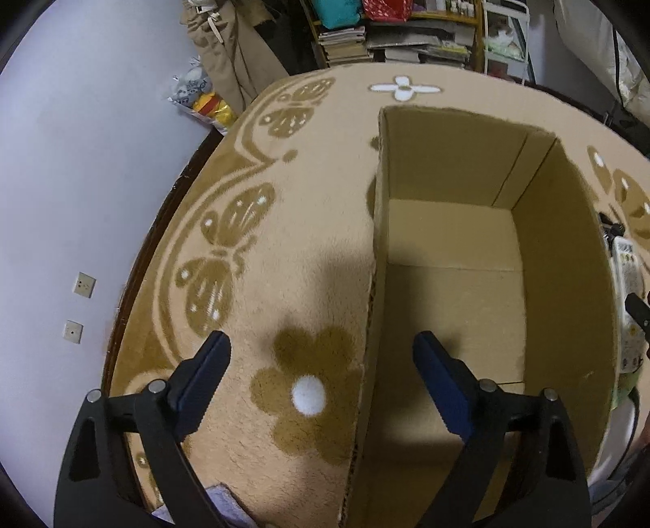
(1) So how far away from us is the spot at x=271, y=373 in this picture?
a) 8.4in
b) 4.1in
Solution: a
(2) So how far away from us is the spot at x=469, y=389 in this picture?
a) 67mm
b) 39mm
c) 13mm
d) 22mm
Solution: a
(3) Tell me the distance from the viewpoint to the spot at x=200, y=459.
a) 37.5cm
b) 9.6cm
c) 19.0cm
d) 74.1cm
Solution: c
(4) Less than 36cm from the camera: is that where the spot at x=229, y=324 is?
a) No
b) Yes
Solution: b
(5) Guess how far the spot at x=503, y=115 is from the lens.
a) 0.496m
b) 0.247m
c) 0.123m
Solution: b
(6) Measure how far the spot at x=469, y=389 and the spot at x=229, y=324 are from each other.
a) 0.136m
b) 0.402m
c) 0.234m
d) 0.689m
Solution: c
